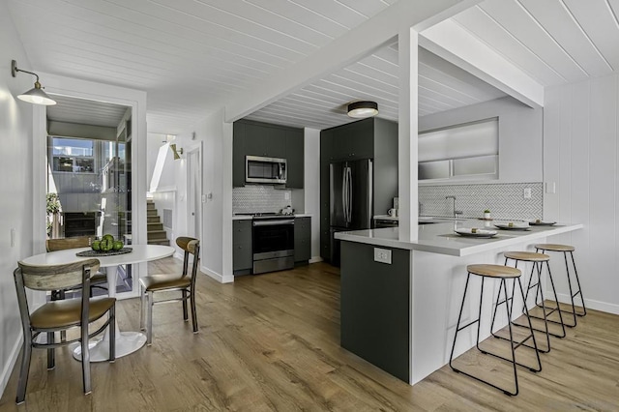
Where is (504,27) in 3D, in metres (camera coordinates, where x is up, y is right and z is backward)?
(1.34, 1.46, -2.46)

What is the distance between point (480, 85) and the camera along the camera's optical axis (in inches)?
146

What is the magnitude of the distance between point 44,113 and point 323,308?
3.63 meters

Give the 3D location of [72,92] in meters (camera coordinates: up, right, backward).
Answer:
(1.25, -2.62, -3.62)

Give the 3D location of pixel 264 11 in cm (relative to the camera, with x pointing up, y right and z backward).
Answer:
(136, -31, -229)

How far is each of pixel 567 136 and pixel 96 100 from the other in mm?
5320

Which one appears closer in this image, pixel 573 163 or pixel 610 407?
pixel 610 407

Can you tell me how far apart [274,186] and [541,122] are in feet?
12.9

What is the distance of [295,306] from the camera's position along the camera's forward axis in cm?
360

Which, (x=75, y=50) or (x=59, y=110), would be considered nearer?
(x=75, y=50)

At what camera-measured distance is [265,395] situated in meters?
1.97

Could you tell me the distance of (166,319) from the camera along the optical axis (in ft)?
10.6

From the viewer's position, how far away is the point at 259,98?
3.73 meters

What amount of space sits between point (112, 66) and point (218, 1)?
5.60 ft

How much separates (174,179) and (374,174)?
16.0 ft

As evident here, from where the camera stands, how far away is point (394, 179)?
215 inches

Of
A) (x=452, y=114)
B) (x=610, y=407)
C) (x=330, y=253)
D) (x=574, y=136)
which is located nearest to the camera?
(x=610, y=407)

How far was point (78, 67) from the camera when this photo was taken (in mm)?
3289

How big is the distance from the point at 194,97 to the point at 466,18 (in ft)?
10.6

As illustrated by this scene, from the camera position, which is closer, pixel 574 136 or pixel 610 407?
pixel 610 407

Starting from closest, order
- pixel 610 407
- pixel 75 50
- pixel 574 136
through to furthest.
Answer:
1. pixel 610 407
2. pixel 75 50
3. pixel 574 136

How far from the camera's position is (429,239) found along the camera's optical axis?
2174 mm

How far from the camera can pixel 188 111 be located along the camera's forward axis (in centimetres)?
496
